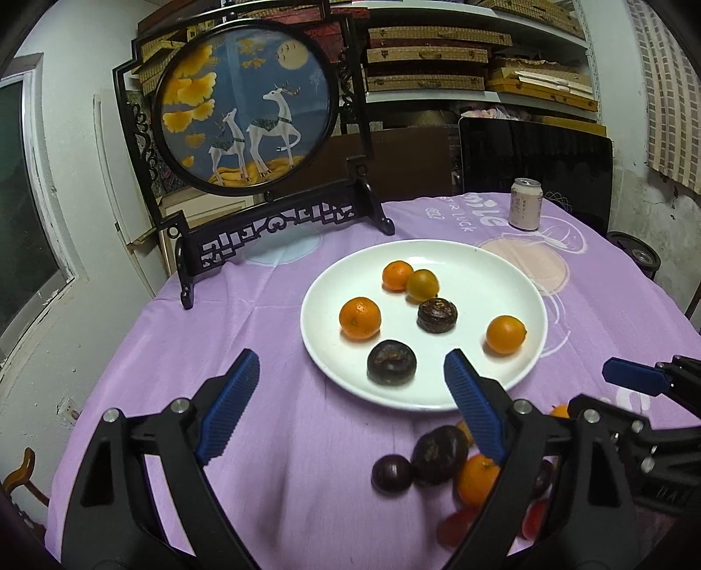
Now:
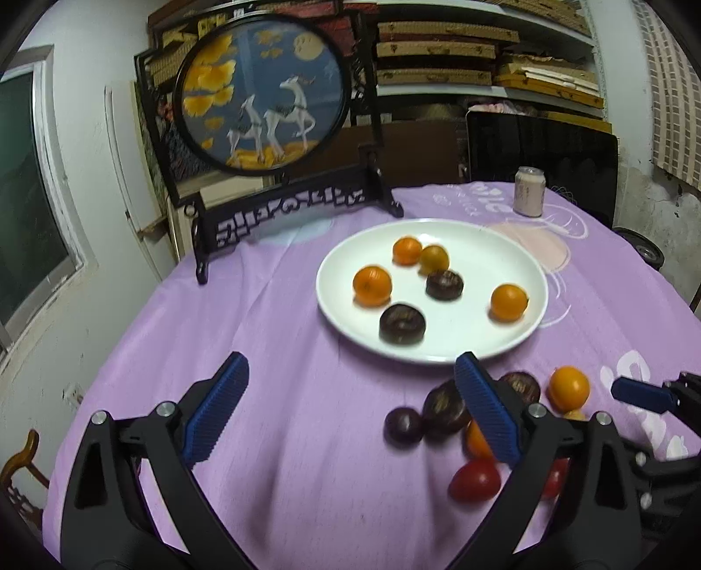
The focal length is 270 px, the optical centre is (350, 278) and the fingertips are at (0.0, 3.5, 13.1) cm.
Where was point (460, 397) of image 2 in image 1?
[450, 447]
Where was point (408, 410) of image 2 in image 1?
[398, 457]
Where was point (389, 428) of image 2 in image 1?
[377, 476]
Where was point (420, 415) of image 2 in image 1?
[409, 463]
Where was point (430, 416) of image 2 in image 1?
[420, 464]
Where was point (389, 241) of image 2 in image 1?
[379, 264]
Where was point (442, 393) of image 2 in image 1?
[432, 440]
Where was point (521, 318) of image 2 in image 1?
[518, 351]
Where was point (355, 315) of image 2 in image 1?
[341, 352]
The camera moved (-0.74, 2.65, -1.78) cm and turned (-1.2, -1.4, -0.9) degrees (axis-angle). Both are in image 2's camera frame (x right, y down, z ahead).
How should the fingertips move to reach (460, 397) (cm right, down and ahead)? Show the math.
Match in image 1: (450, 447)
Lens distortion: too large to triangulate
Estimated depth ≈ 15.6 cm
Right of the camera ≈ 7.3 cm
Down from the camera ≈ 7.9 cm
From the fingertips = (right, down, depth) − fingertips = (7.3, 7.9, 15.6) − (0.0, 3.5, 13.1) = (7.3, 4.4, 2.5) cm
Would the fingertips close on that exact spot? no
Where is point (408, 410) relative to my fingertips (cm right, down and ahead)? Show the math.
Match in image 1: (398, 457)
Lens distortion: too large to triangulate
Estimated depth ≈ 16.6 cm
Right of the camera ≈ 4.0 cm
Down from the camera ≈ 9.0 cm
From the fingertips = (right, down, depth) − fingertips = (4.0, 9.0, 16.6) − (0.0, 3.5, 13.1) = (4.0, 5.5, 3.5) cm
Would the fingertips close on that exact spot? no
